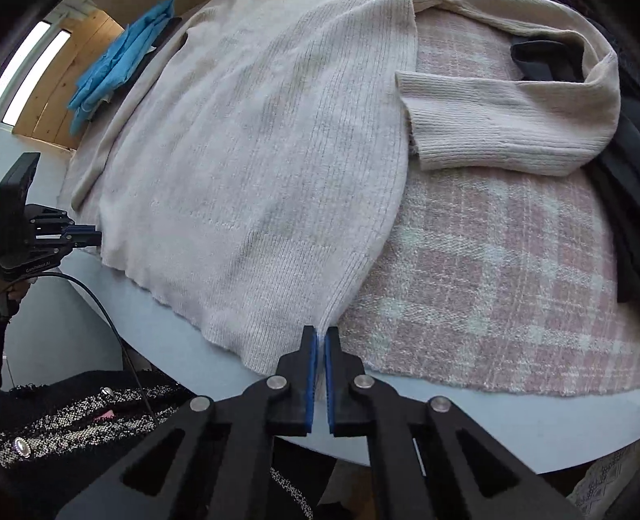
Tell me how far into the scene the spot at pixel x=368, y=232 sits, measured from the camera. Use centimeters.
10.9 cm.
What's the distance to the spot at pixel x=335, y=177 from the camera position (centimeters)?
11.6 cm.
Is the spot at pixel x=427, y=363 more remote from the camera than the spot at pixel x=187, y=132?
No.
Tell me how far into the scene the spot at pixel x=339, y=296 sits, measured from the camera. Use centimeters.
11.0 cm.
